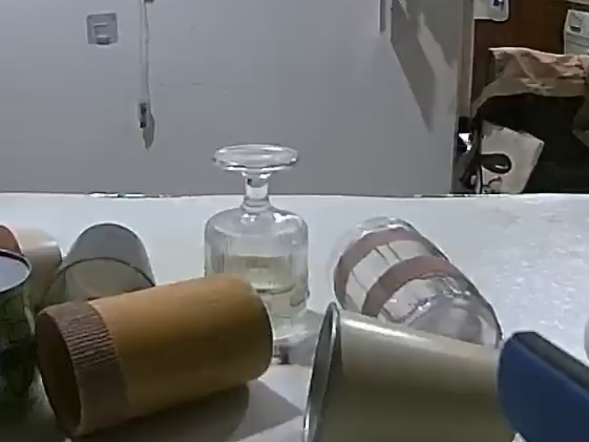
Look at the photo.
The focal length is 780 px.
After turning the image 90 degrees clockwise, is the beige metal cup at (404, 388) below or above the grey cup at (110, 257)? Answer: below
Suppose the beige metal cup at (404, 388) and the brown ribbed-sleeve cup at (154, 352) swapped spots. In the image, which side of the brown ribbed-sleeve cup at (154, 352) would the beige metal cup at (404, 388) then be on: right or left? Answer: left
In a top-to-bottom list of what's in the photo, would the beige metal cup at (404, 388) be placed ahead of the grey cup at (110, 257)? Answer: no
Which direction, right or left, would you tug the grey cup at (110, 257) to get it farther from the middle of the image? Answer: left
